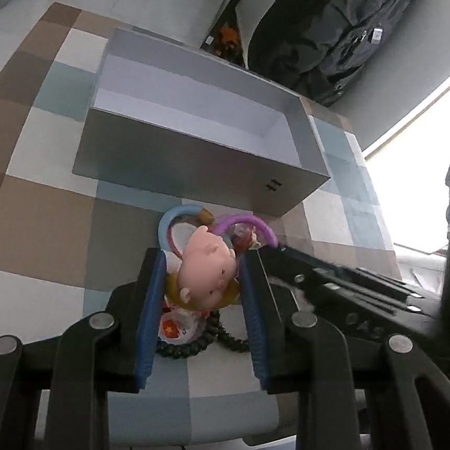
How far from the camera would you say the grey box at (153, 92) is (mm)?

It's 274 mm away.

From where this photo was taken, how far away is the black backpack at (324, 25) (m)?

Somewhere near 0.505 m.

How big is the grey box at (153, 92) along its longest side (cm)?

close to 19.8 cm

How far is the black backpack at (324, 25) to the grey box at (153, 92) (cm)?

That's roughly 40.8 cm.

